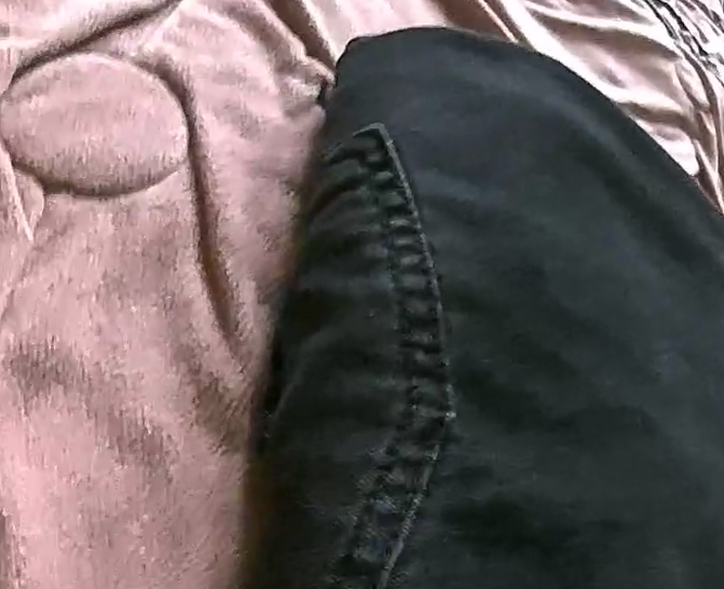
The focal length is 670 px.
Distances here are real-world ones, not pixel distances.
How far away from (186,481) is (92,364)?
0.032 metres

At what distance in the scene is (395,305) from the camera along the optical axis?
139 millimetres

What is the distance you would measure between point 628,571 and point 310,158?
147 mm

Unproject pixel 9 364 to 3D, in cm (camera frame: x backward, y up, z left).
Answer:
(-12.0, -1.0, 7.1)

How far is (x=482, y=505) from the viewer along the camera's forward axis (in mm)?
126

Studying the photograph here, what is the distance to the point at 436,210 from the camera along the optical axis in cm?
15.6

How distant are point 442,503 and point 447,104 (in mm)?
116

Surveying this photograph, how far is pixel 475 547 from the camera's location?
120 mm

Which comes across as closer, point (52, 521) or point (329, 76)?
point (52, 521)

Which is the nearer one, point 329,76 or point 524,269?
point 524,269

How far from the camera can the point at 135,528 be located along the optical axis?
11.9cm

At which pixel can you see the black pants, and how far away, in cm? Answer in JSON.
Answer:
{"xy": [570, 416], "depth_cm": 14.8}

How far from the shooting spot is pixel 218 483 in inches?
5.32

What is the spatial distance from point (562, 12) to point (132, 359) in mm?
403

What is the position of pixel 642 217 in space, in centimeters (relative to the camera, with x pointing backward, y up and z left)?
(-20.8, 3.0, -9.3)

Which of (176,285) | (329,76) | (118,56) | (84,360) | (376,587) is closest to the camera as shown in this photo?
(376,587)

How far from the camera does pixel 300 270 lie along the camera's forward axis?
160mm

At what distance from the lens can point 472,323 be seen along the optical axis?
14.3 cm
